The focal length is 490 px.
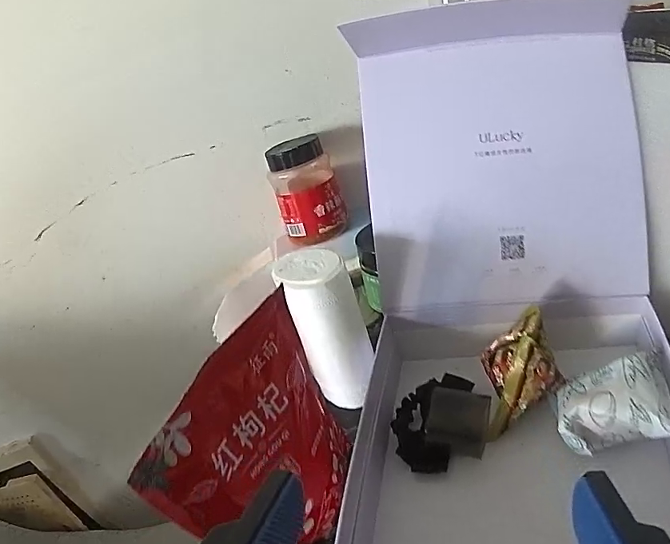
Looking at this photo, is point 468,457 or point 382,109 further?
point 382,109

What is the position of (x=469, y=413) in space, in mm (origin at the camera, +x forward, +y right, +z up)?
(326, 93, -99)

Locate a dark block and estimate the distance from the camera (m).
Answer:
(440,425), 0.321 m

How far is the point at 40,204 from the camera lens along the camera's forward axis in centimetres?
52.2

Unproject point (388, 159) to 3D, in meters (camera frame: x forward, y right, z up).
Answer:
(0.402, 0.042, 0.094)

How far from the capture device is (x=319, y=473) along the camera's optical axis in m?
0.32

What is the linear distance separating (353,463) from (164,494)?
126 millimetres

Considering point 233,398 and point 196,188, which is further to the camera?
point 196,188

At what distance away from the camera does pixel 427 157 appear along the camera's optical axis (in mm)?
391

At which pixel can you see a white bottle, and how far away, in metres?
(326,336), 0.372 metres

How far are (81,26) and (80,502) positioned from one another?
763 millimetres

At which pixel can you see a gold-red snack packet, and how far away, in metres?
[520,369], 0.314 metres

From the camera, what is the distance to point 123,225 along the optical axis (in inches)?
21.80

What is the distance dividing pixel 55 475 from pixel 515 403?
2.569 ft

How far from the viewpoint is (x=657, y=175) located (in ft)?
1.08

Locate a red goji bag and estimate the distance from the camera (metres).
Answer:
(241, 431), 0.276 metres

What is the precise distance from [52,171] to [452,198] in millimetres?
456

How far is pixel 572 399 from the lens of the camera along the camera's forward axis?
29.7 centimetres

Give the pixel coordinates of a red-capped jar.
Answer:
(306, 193)

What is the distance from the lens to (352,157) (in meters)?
0.55

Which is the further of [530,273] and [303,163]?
[303,163]

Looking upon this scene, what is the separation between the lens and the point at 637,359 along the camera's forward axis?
0.29 meters

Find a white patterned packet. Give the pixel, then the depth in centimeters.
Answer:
(618, 403), 26.7 centimeters
